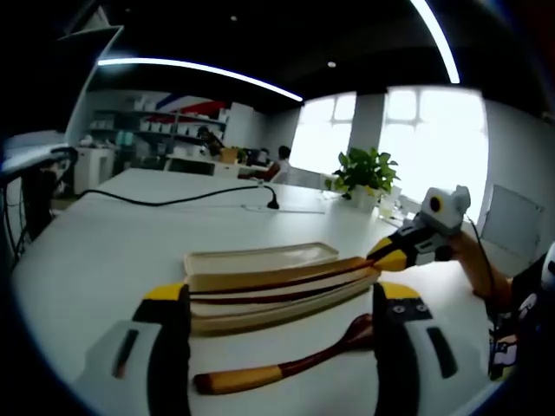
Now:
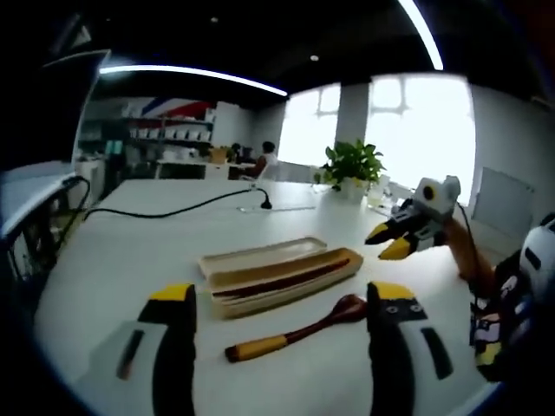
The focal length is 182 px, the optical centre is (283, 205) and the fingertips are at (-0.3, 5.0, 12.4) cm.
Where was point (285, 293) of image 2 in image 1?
[286, 308]
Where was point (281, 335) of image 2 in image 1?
[274, 366]
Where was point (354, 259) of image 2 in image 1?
[369, 271]
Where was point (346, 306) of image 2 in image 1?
[360, 329]
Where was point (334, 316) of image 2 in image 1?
[345, 343]
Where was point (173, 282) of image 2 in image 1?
[160, 279]
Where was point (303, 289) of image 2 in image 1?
[309, 305]
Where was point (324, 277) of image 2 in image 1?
[335, 292]
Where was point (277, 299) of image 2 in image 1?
[275, 315]
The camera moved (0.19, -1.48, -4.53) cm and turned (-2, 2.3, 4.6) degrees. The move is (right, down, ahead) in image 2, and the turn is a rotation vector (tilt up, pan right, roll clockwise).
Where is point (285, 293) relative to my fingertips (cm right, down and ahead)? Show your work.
Same point in image 1: (286, 308)
Lens distortion: too large to triangulate
Estimated depth ≈ 18.7 cm
Right of the camera ≈ 0.3 cm
Down from the camera ≈ 9.9 cm
From the fingertips = (right, down, depth) - fingertips = (0.3, 9.9, 18.7) - (-0.3, 5.0, 12.4) = (0.6, 4.9, 6.3) cm
Between the fingers? no
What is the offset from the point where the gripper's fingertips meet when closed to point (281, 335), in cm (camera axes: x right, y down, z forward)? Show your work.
Same point in image 1: (274, 366)
Lens distortion: too large to triangulate
Estimated depth ≈ 13.6 cm
Right of the camera ≈ -0.2 cm
Down from the camera ≈ 12.0 cm
From the fingertips = (right, down, depth) - fingertips = (-0.2, 12.0, 13.6) - (-0.3, 5.0, 12.4) = (0.1, 7.0, 1.2) cm
Between the fingers? no
